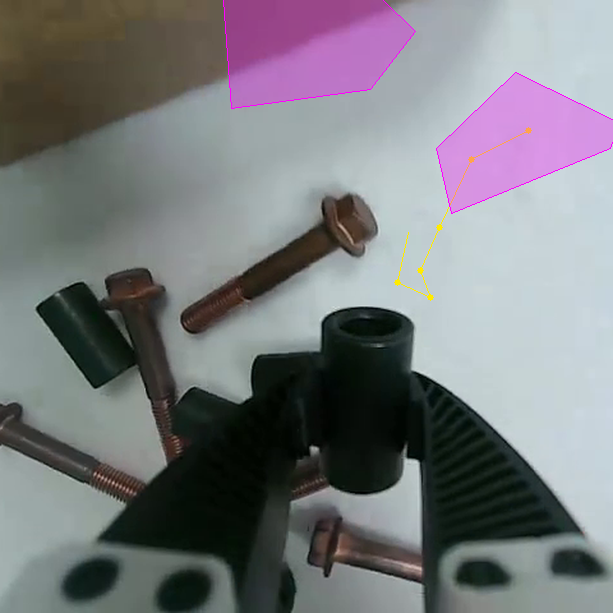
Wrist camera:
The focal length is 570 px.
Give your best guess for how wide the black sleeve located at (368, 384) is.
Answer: 1.9 centimetres or so.
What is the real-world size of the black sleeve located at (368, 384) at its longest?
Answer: 4.3 centimetres.
